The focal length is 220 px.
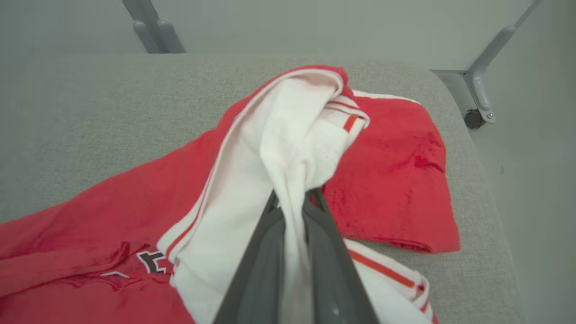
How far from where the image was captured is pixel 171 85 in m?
0.282

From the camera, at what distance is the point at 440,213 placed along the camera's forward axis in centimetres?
17.5

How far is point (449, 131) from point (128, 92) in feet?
1.306

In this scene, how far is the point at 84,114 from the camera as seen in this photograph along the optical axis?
262 millimetres

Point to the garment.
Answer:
[288, 149]

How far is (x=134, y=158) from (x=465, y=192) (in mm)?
345

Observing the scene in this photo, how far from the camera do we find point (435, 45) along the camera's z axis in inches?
23.48

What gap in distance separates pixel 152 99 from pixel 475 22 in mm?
749

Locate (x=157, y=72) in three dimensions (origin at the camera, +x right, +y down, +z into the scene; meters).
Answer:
(-0.179, -0.121, 0.298)

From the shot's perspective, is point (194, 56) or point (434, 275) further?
point (194, 56)

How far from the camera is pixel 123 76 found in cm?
29.5

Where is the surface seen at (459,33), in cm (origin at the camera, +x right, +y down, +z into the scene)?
(44.9, -33.6, 56.6)

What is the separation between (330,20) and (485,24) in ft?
1.297

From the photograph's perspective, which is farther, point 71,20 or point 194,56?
point 71,20

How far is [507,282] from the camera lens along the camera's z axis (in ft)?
0.612

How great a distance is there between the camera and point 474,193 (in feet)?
0.730

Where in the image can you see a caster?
[476, 111]

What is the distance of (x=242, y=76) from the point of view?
0.291m

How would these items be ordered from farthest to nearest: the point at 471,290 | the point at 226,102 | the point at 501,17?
the point at 501,17 → the point at 226,102 → the point at 471,290
